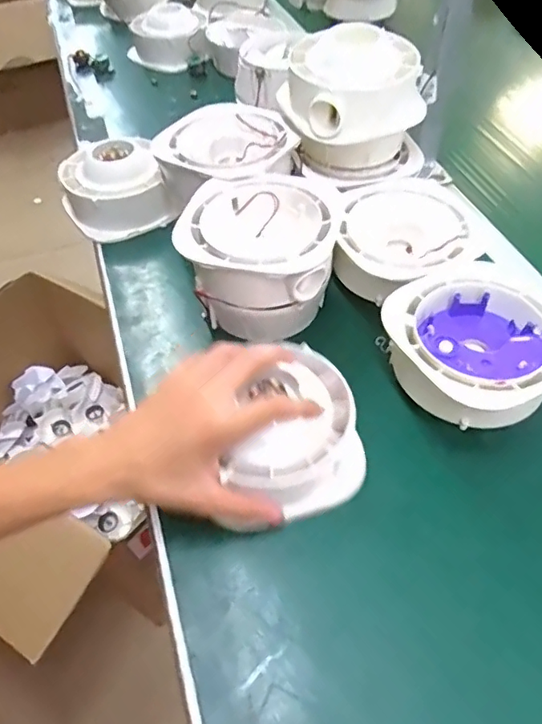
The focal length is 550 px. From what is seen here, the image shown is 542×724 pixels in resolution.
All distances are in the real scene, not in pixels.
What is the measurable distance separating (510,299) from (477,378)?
0.097 m

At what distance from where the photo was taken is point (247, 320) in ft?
1.634

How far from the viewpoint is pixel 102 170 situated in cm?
62.4

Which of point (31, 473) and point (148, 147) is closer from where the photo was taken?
point (31, 473)

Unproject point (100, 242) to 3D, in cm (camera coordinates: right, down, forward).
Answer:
(-19.8, -14.0, 64.2)

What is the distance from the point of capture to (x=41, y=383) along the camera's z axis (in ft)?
4.119

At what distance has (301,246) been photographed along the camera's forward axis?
18.37 inches

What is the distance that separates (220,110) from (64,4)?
2.449 feet

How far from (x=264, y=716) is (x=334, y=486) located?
0.158 metres

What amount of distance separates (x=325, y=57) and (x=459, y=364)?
341 mm

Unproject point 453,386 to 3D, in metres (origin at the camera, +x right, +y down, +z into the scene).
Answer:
(0.137, 0.018, 0.415)

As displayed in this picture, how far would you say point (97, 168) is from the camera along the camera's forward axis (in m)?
0.626

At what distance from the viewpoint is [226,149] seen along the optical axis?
59.2cm

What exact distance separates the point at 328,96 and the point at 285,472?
355 millimetres

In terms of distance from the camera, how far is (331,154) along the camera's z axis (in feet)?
1.927

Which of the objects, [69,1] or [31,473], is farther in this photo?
[69,1]

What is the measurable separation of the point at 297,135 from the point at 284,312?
0.204 m

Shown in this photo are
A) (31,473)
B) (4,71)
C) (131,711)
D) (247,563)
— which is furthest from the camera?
(4,71)

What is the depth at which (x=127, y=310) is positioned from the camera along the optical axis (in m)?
0.570

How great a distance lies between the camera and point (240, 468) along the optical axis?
15.43 inches

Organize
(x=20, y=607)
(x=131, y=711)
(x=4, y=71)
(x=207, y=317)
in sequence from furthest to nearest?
1. (x=4, y=71)
2. (x=131, y=711)
3. (x=20, y=607)
4. (x=207, y=317)

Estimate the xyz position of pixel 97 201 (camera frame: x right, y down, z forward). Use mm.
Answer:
(-196, -181, 623)

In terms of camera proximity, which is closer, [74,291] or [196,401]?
[196,401]
